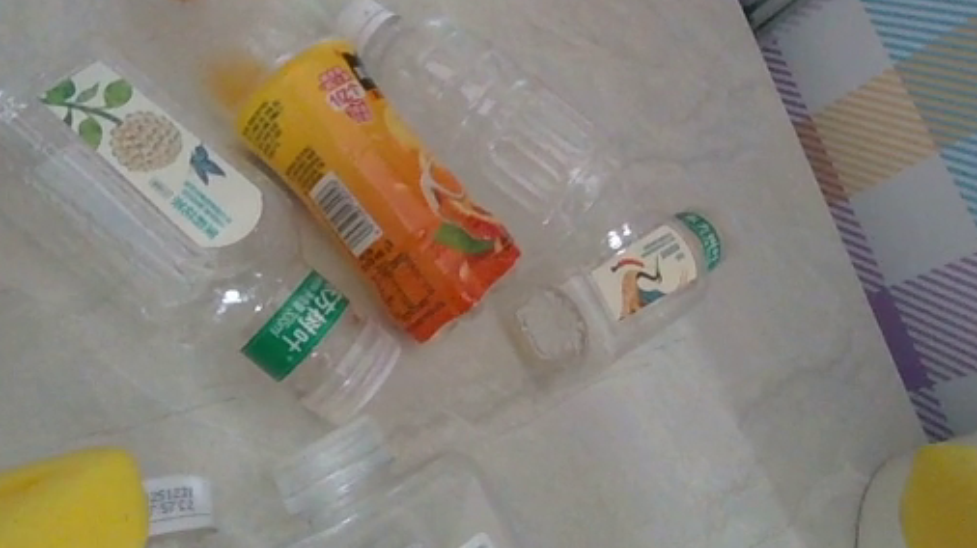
Quick one: depth of the orange-labelled bottle at x=373, y=199?
Answer:
30.5 cm
Compute the real length of the leaf-labelled bottle at x=159, y=199.
Answer:
16.0 cm
which is deeper the short bottle at x=624, y=288 or the leaf-labelled bottle at x=159, y=199
Answer:
The short bottle
